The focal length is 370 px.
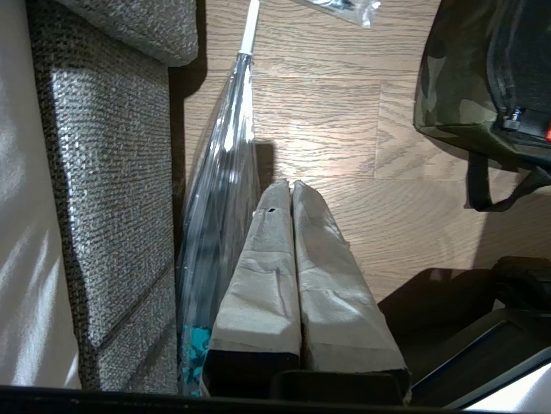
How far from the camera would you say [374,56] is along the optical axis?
50.8 cm

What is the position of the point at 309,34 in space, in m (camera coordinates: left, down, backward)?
(-0.044, -0.230, -0.501)

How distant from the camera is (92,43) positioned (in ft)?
0.738

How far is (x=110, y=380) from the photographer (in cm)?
26.0

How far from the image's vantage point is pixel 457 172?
537 mm

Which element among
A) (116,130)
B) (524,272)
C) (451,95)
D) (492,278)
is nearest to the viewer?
(116,130)

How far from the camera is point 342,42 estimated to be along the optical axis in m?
0.504

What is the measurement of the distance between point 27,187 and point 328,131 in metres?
0.409

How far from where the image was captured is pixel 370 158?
0.532 meters

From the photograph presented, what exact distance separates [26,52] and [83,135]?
0.052 metres

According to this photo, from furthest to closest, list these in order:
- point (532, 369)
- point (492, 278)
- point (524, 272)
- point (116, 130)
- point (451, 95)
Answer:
point (492, 278), point (524, 272), point (451, 95), point (532, 369), point (116, 130)

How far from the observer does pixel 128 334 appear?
290 mm

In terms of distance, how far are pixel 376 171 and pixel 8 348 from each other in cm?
47.2

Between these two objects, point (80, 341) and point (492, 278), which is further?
point (492, 278)

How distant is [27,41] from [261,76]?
1.150 ft

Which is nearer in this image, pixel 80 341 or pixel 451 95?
pixel 80 341

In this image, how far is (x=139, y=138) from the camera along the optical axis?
0.308 meters

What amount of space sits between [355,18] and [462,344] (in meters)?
0.412

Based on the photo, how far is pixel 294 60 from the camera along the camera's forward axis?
0.507 m

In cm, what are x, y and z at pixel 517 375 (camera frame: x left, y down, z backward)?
(-19.8, 13.8, -31.3)

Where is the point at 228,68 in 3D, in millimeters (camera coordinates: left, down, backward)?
(65, -189, -504)

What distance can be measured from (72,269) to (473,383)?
33.9cm

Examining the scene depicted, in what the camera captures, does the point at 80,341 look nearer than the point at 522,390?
Yes
